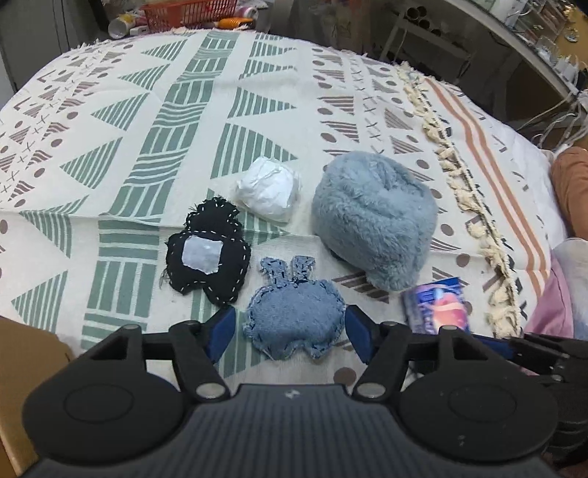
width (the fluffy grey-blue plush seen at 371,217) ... 8.3 centimeters.
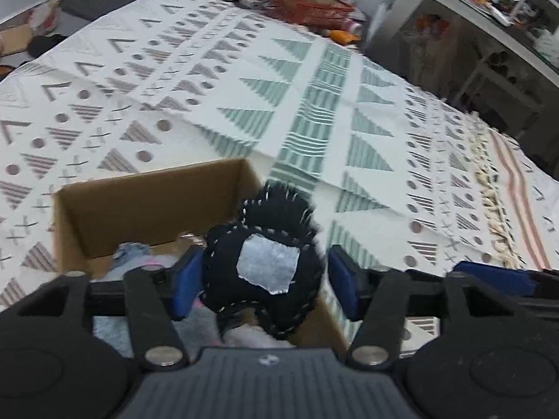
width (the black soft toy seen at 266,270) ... 4.9 centimeters.
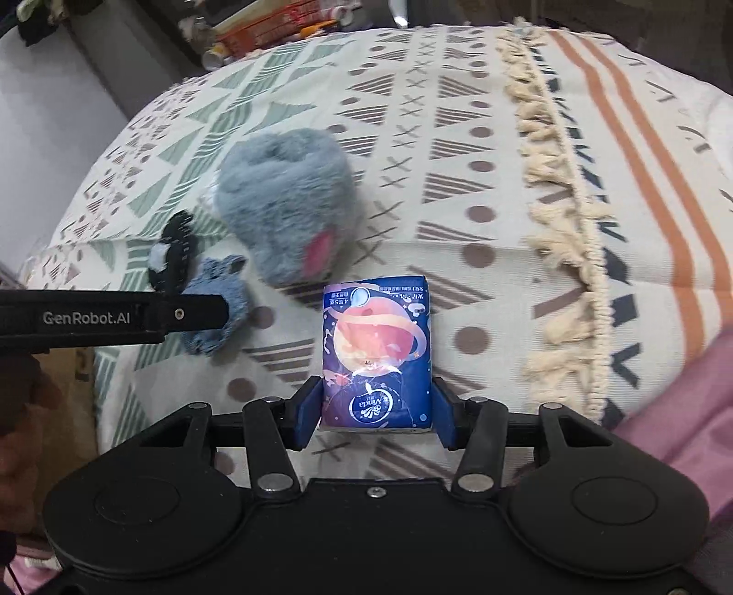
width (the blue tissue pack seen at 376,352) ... 4.3 centimeters.
